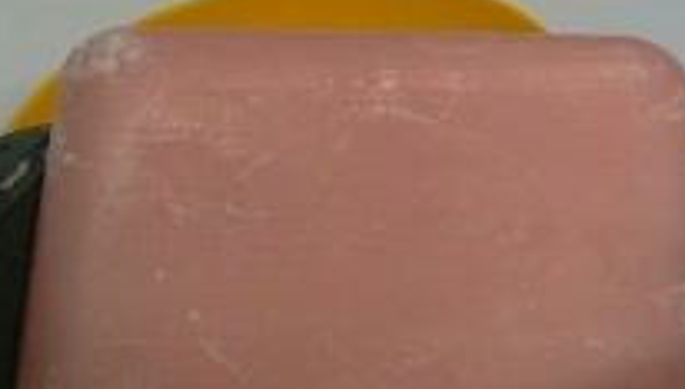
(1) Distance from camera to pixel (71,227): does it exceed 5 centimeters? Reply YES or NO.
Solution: YES.
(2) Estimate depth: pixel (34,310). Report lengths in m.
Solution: 0.074 meters.
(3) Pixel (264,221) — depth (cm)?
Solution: 7.6 centimeters.
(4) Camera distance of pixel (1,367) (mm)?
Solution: 73 millimeters.
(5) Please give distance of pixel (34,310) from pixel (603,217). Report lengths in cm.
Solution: 6.0 centimeters.
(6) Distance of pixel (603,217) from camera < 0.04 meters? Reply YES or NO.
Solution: NO.
